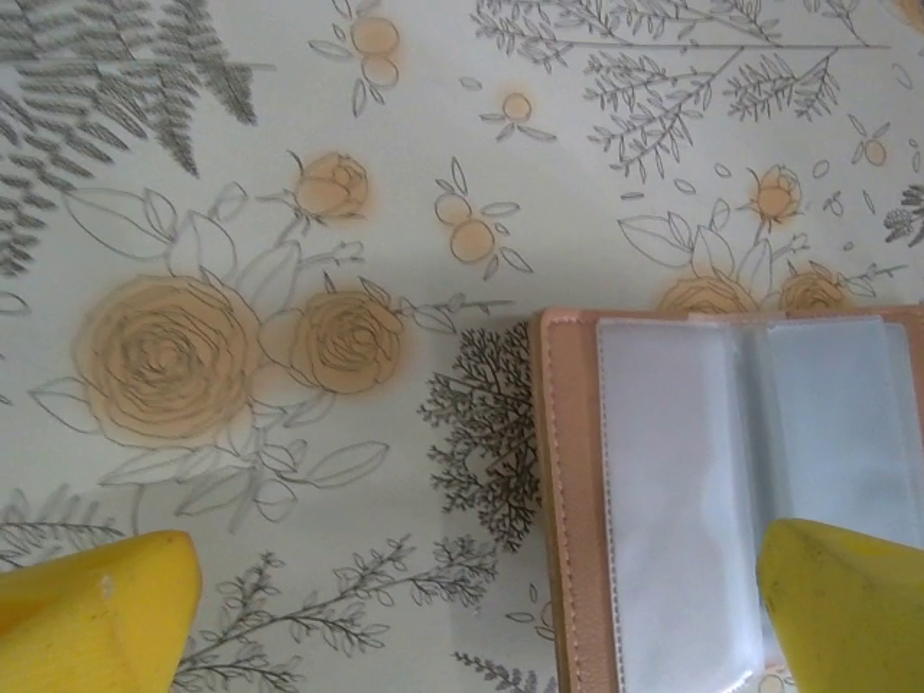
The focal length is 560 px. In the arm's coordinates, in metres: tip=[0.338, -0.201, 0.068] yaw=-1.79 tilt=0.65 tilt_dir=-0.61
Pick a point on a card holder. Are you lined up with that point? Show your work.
Card holder: pixel (737, 425)
Where the gripper would land if lowered vertically: (420, 511)
Error right in the image ≈ 0.087 m
Error up in the image ≈ 0.020 m
Image right, in the arm's axes = (cos(yaw), sin(yaw)) = (cos(-1.79), sin(-1.79)) = (-0.217, -0.976)
Image up, in the arm's axes = (-sin(yaw), cos(yaw)) = (0.976, -0.217)
Move = error right × image right + error up × image up = 0.087 × (-0.217, -0.976) + 0.020 × (0.976, -0.217) = (0.001, -0.089) m
Target = tip + move = (0.338, -0.201) + (0.001, -0.089) = (0.339, -0.290) m
Length of the move = √(0.001² + (-0.089)²) = 0.089 m
Lined up (within 0.02 m)? 0.089 ≥ 0.02, so no
